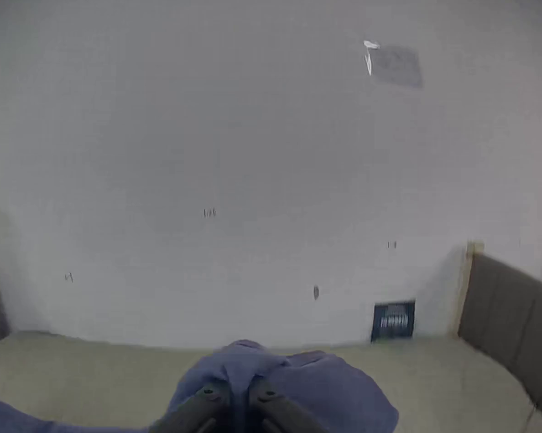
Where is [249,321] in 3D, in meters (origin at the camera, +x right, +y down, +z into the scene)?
(-0.072, 0.362, 0.846)

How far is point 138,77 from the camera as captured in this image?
0.763 metres

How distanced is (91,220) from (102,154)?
0.808 ft

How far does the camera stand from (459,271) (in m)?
0.836

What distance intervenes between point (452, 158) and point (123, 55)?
4.085 ft

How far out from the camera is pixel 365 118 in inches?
31.73

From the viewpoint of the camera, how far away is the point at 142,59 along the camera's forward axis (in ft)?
2.484

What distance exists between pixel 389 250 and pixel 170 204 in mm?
752

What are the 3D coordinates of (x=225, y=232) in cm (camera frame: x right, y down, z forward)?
(-14.6, 5.0, 82.2)

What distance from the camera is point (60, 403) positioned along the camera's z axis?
1.393ft

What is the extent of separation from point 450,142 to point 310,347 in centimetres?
92.5

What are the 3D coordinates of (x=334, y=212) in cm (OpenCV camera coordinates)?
(20.3, -1.8, 82.8)

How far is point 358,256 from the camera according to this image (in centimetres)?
84.2

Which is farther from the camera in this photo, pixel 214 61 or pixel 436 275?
pixel 436 275

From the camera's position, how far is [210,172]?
0.804 m

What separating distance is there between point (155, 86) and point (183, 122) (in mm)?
177

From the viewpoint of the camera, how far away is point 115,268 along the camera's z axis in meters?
0.819

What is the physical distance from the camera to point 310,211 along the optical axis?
2.706 ft

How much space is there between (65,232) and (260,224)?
0.762 metres
